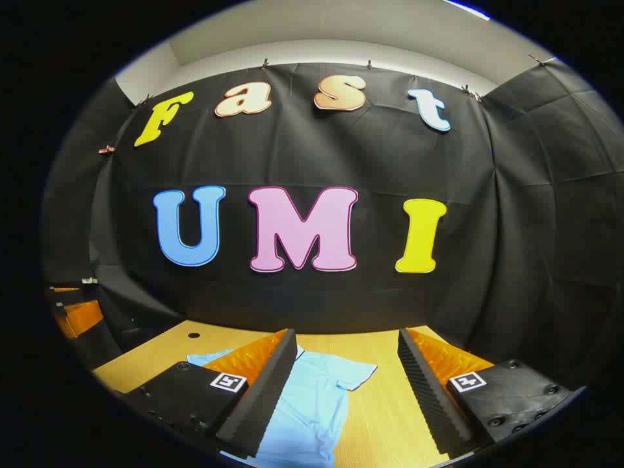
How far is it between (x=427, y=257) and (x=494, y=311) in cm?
44.5

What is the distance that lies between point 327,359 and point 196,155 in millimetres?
939

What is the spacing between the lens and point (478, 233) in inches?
25.04

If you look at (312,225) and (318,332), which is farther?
(318,332)

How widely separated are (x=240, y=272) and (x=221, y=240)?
0.14 metres

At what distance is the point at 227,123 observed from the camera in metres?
0.66

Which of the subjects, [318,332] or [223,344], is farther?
[318,332]

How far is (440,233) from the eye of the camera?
668 millimetres

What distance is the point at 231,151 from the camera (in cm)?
66.6

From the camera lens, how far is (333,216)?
67.2cm

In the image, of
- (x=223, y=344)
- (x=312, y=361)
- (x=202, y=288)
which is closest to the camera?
(x=312, y=361)

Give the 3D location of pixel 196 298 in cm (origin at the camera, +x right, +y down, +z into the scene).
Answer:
(-49.6, 29.2, 74.3)

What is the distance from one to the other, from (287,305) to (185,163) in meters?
0.74

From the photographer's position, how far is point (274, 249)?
68.4 centimetres

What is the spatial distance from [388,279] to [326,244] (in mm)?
268

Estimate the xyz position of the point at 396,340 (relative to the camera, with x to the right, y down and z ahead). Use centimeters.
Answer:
(29.5, 44.5, 62.6)

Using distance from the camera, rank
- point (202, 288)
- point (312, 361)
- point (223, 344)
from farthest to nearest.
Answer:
1. point (202, 288)
2. point (223, 344)
3. point (312, 361)

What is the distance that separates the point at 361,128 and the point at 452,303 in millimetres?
877

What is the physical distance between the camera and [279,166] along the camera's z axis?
670mm

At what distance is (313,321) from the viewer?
742 mm

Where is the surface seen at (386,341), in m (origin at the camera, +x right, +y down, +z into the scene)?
(0.255, 0.447, 0.630)

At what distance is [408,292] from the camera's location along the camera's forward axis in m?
0.70
